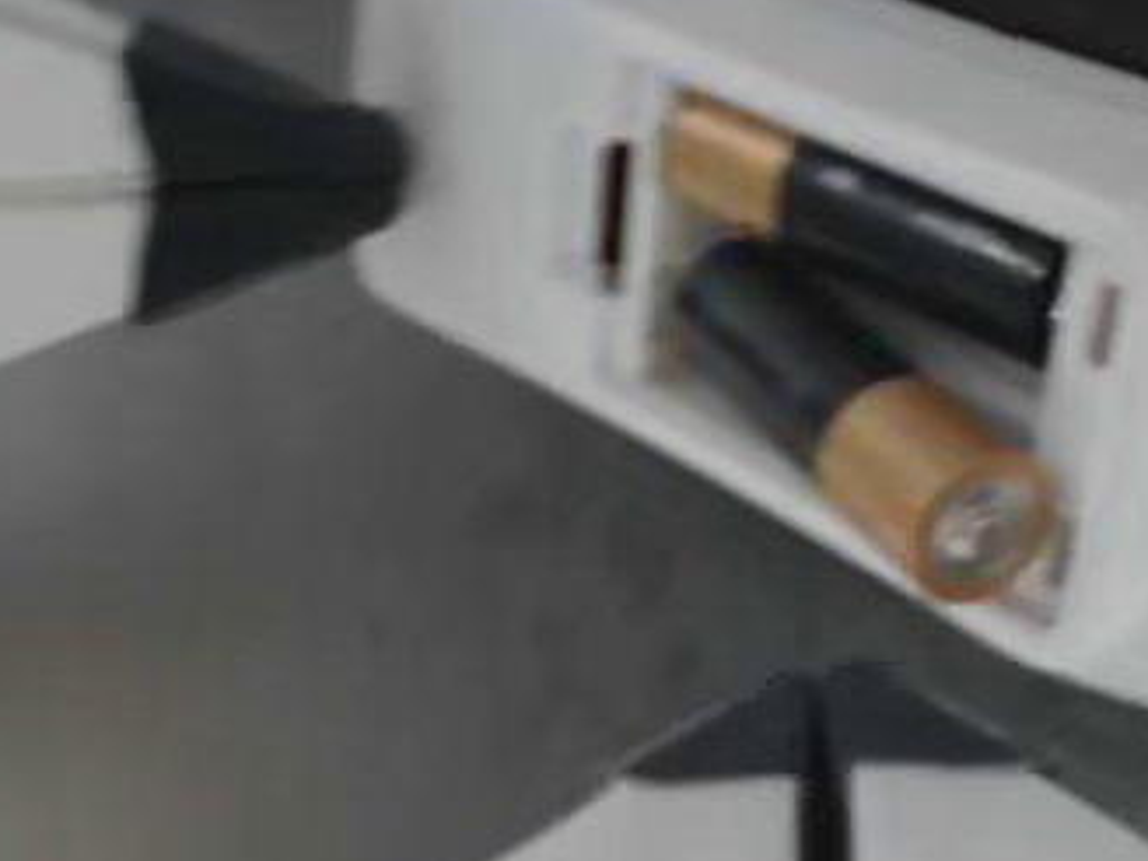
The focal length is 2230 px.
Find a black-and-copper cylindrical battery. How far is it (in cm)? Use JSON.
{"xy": [960, 505], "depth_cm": 17.9}
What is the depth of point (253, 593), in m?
0.34
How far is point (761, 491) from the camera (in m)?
0.21
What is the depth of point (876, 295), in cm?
19.9
